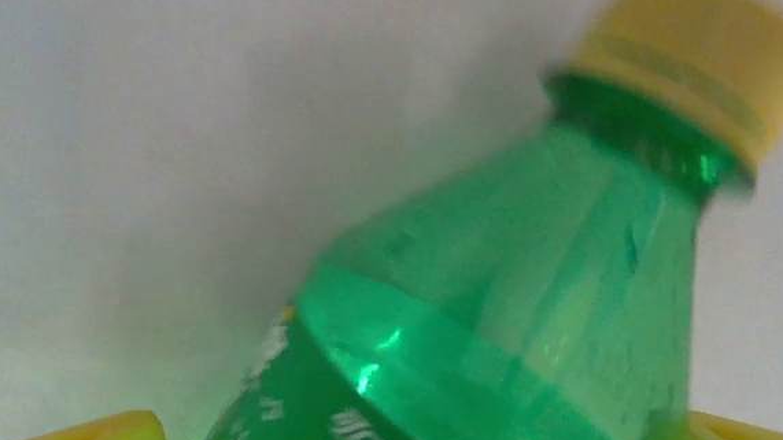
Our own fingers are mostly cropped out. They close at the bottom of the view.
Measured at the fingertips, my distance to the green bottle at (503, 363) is 3.4 cm.
